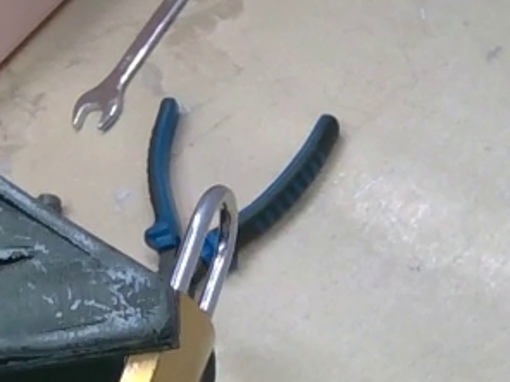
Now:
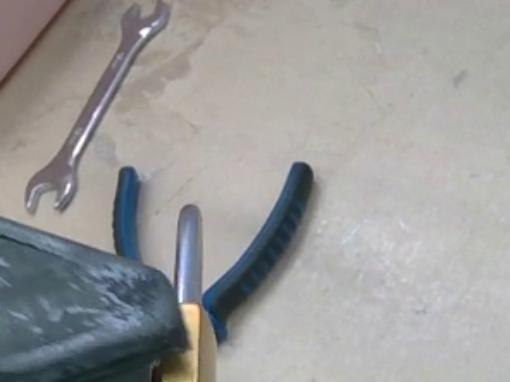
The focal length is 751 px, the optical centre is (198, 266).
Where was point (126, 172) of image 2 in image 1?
[168, 103]
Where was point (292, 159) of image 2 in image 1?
[322, 110]
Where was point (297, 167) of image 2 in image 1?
[324, 120]
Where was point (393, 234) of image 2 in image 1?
[403, 194]
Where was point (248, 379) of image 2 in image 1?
[250, 307]
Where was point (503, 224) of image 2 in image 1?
[506, 198]
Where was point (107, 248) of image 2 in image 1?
[141, 171]
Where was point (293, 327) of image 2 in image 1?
[297, 267]
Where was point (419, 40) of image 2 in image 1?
[463, 10]
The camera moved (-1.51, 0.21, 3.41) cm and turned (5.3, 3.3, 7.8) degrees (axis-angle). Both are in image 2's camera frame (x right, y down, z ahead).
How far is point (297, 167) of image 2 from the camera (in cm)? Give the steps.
Same point in image 1: (324, 120)
Lens distortion: small
Corrected for the turn = (324, 120) rotated by (-5.3, -3.3, -7.8) degrees = (263, 179)
Parallax in x = 263 − 297 = -34 px
Pixels from centre = 263 − 198 = 65 px
Depth = (focal length × move right − pixels from centre × move ahead) / parallax = (751 × (-1.51) − 65 × 3.41) / (-34) = (-1134.01 − 221.65) / (-34) = -1355.66 / (-34) = 39.9 cm
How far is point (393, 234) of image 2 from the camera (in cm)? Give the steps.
Same point in image 1: (403, 194)
Lens distortion: small
Corrected for the turn = (403, 194) rotated by (-5.3, -3.3, -7.8) degrees = (349, 240)
Parallax in x = 349 − 393 = -44 px
Pixels from centre = 349 − 198 = 151 px
Depth = (focal length × move right − pixels from centre × move ahead) / parallax = (751 × (-1.51) − 151 × 3.41) / (-44) = (-1134.01 − 514.91) / (-44) = -1648.92 / (-44) = 37.5 cm
